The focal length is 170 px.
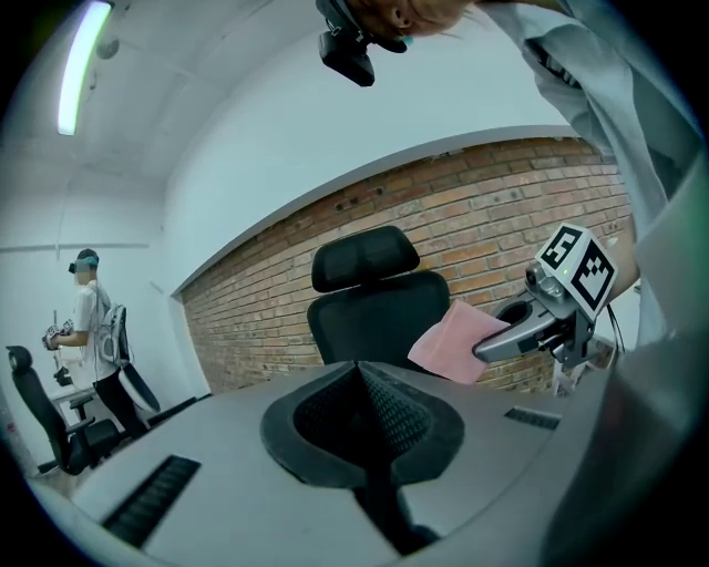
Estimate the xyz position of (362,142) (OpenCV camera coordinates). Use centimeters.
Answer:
(3.3, -54.3, 54.7)

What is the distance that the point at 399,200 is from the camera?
2.174ft

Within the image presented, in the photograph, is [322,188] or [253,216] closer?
[322,188]

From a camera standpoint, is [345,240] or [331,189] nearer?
[345,240]

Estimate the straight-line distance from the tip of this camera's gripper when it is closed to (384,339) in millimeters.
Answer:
513

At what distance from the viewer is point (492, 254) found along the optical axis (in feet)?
1.800

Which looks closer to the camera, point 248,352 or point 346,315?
point 346,315

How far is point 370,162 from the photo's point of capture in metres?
0.549

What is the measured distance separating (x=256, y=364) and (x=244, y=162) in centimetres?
142.9

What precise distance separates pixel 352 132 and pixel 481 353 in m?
0.819

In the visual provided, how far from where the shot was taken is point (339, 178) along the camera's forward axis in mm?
611

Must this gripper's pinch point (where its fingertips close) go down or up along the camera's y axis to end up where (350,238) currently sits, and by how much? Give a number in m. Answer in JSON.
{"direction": "up", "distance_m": 0.208}

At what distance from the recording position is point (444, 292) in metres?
0.558

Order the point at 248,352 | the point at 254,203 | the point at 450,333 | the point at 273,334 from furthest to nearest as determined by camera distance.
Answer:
the point at 248,352 → the point at 273,334 → the point at 254,203 → the point at 450,333

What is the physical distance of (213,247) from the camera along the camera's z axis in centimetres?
95.2

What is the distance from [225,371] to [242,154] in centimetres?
195.8

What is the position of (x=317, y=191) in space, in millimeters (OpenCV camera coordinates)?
(-159, -385, 663)

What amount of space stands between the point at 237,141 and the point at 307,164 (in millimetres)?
789

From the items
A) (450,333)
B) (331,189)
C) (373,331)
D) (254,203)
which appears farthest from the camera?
(254,203)

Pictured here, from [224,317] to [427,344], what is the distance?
1.593 meters

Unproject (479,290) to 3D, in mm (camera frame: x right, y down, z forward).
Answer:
(499, 42, 578)

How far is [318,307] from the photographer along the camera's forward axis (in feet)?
2.168

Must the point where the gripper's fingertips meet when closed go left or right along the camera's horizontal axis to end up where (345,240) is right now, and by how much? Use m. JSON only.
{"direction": "left", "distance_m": 0.042}

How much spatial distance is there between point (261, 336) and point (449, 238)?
1.237m

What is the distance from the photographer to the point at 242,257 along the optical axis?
1046 mm

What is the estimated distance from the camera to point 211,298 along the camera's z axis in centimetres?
128.5

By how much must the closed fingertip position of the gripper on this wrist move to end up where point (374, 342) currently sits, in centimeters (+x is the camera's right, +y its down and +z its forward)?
(6.8, 17.7, 48.0)
